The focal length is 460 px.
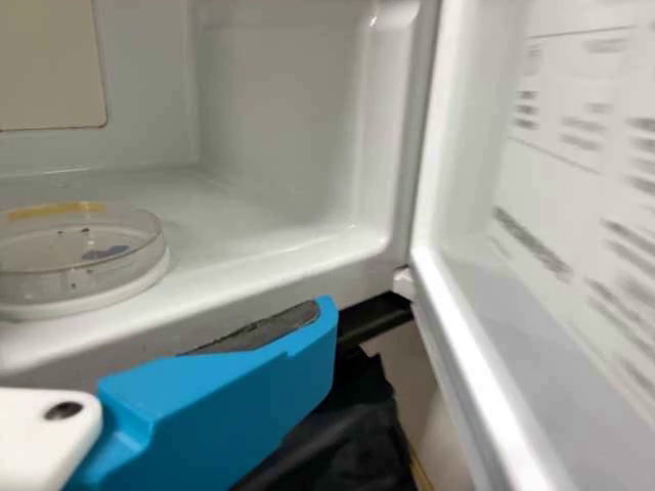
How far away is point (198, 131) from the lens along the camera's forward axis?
42.2 cm

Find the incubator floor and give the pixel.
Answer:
(257,226)

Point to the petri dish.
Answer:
(87, 257)

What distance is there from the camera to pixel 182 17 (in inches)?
15.07

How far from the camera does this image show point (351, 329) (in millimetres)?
240

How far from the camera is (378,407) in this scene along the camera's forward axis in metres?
0.237

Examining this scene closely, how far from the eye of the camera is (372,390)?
0.244 meters

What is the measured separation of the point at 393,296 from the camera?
264 mm
